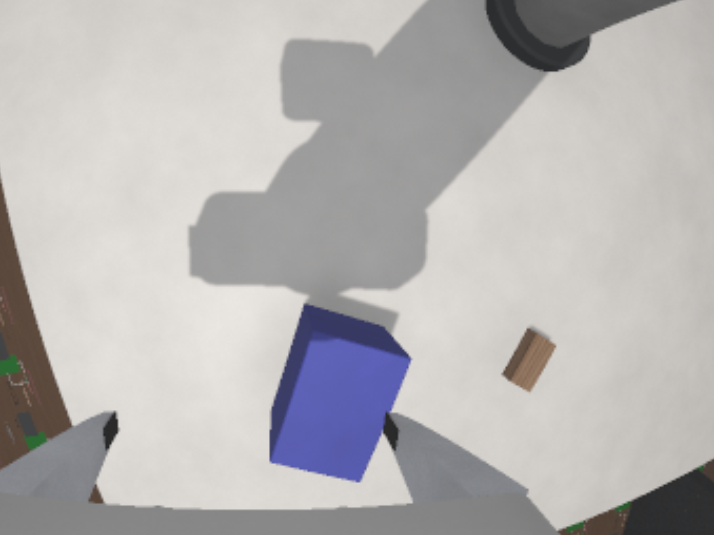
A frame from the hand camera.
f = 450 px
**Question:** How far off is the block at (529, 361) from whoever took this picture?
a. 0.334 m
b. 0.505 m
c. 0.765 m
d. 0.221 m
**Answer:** a

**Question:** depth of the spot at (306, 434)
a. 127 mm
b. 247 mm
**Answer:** b

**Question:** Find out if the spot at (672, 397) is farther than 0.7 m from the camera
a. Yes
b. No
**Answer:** b

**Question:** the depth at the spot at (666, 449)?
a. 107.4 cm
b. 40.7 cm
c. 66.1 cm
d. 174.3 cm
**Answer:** b

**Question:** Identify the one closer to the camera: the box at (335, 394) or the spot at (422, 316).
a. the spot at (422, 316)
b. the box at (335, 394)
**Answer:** b

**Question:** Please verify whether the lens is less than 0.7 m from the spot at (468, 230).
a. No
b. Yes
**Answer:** b

